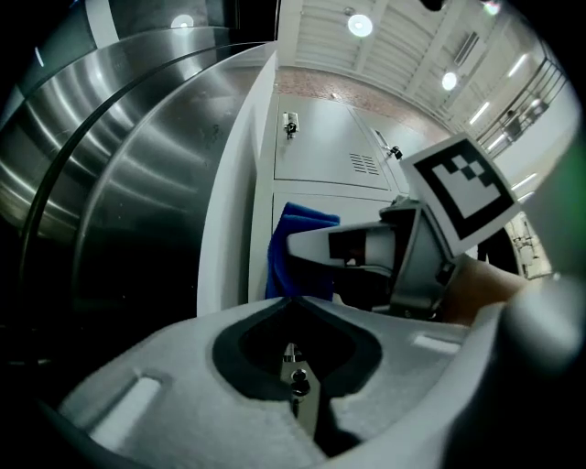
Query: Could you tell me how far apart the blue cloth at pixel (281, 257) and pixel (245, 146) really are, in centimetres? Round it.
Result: roughly 27 centimetres
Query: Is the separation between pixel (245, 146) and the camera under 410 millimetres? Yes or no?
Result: Yes
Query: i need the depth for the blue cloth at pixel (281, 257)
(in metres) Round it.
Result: About 0.14 metres.
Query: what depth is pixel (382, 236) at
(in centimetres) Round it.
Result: I'd say 8 centimetres.
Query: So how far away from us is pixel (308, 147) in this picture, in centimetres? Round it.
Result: I'd estimate 28 centimetres.
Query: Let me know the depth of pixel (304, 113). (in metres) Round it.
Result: That's 0.34 metres.
